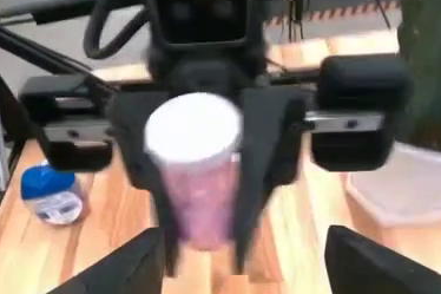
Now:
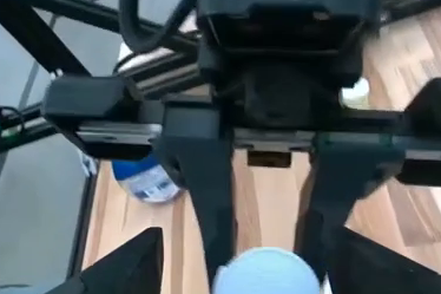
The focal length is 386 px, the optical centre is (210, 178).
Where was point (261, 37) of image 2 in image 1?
moved
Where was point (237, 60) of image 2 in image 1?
moved
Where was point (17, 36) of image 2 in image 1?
out of view
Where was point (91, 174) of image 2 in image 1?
out of view
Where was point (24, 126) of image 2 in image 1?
out of view
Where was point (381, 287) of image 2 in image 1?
on the gripper
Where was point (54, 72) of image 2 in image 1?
out of view
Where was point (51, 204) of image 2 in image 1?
out of view
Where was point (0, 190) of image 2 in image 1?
out of view
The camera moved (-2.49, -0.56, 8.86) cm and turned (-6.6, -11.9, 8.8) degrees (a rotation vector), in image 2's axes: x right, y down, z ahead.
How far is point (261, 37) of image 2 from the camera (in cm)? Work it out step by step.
In image 1: it moved, so can't triangulate
Depth by eye ~ 12.1 cm
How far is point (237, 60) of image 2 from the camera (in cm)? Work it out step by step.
In image 1: it moved, so can't triangulate
Depth by eye ~ 14.3 cm
